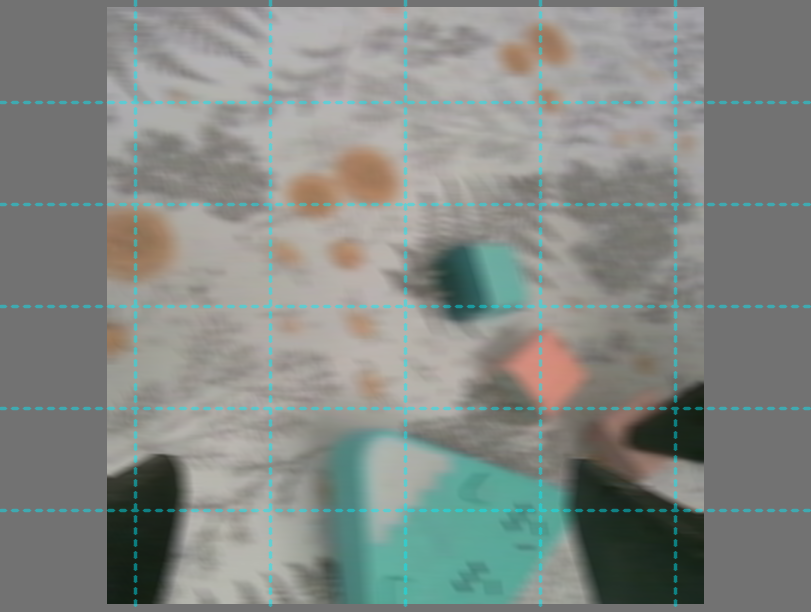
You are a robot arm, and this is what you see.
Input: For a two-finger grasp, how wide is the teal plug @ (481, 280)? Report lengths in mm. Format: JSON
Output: {"value_mm": 52}
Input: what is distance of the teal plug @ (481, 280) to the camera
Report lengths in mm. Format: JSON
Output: {"value_mm": 358}
